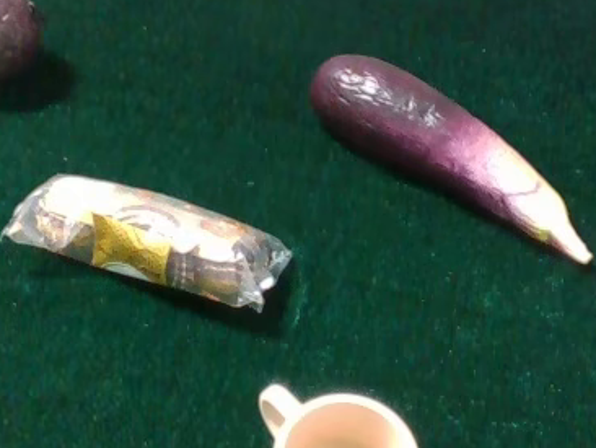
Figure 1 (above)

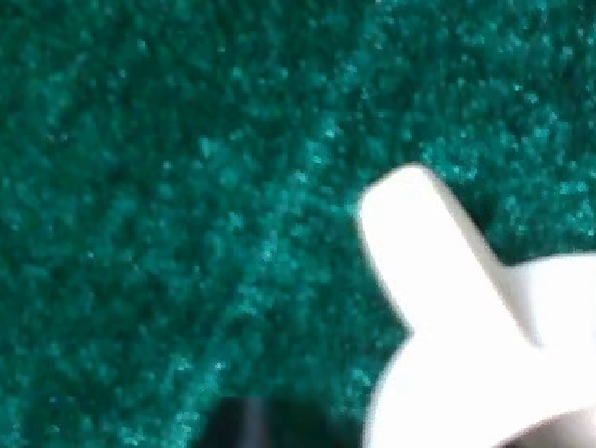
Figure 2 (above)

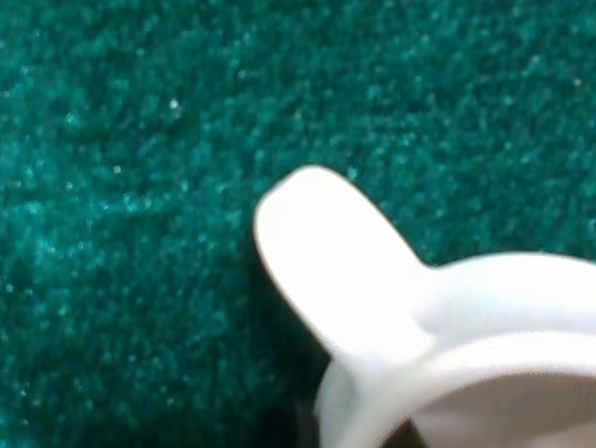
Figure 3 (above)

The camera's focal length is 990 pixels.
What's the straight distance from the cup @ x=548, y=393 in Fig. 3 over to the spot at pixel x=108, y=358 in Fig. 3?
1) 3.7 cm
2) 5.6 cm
2
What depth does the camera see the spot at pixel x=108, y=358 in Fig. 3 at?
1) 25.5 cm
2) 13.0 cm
2
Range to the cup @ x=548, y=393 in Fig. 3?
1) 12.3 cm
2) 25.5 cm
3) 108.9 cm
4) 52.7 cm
1
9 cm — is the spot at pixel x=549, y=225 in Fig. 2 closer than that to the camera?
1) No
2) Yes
1
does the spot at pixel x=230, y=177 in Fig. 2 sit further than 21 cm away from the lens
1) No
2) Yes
1
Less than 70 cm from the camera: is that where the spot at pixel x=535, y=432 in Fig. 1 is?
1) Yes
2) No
1
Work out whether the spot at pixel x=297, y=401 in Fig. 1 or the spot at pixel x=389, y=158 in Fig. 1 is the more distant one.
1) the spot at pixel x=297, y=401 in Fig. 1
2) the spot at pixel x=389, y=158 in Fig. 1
2
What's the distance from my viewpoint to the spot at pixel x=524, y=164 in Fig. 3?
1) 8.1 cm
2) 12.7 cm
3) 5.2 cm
2
